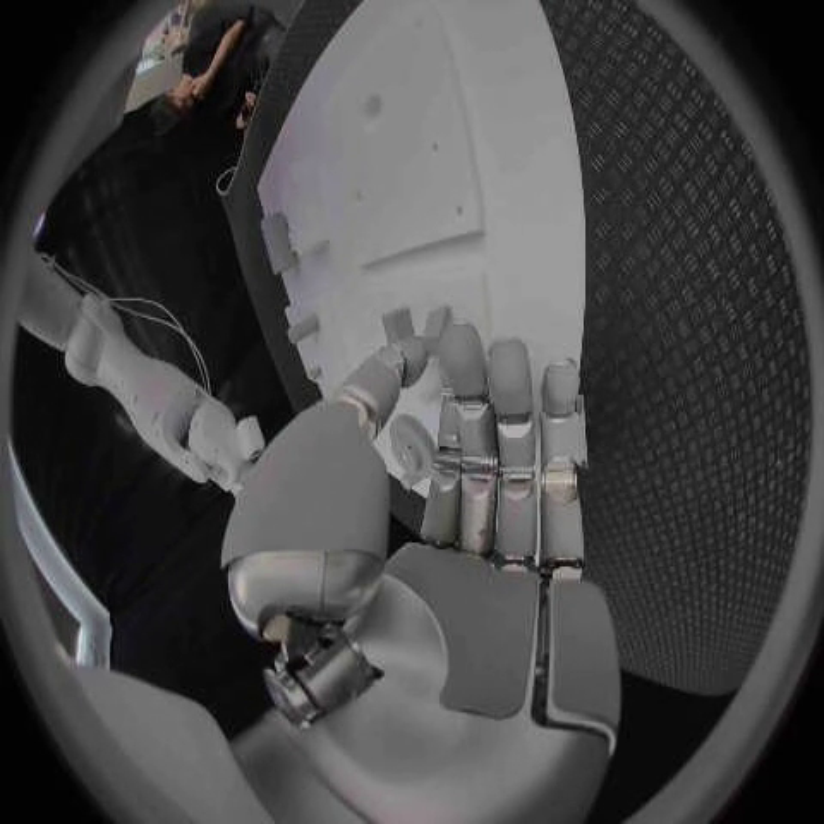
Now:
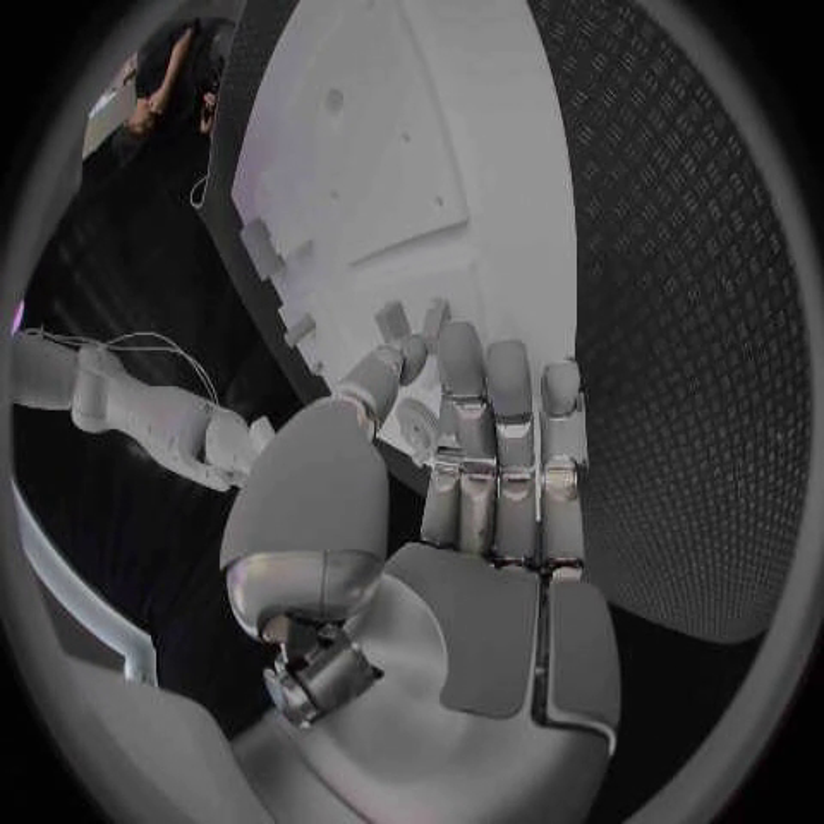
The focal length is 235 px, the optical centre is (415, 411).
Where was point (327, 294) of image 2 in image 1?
[336, 296]
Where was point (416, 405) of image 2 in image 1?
[410, 422]
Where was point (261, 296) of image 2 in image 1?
[270, 293]
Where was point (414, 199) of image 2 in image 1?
[435, 206]
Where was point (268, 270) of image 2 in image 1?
[281, 265]
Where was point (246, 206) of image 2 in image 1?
[270, 199]
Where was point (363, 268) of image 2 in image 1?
[375, 272]
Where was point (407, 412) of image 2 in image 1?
[401, 428]
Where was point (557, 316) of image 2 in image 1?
[563, 334]
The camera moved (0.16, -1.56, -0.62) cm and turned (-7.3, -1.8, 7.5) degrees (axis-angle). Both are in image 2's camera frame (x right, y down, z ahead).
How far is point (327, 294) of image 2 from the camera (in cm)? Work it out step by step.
Match in image 1: (336, 296)
Lens distortion: too large to triangulate
Depth ≈ 21.4 cm
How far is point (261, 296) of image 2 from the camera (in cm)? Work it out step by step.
Match in image 1: (270, 293)
Lens distortion: too large to triangulate
Depth ≈ 37.6 cm
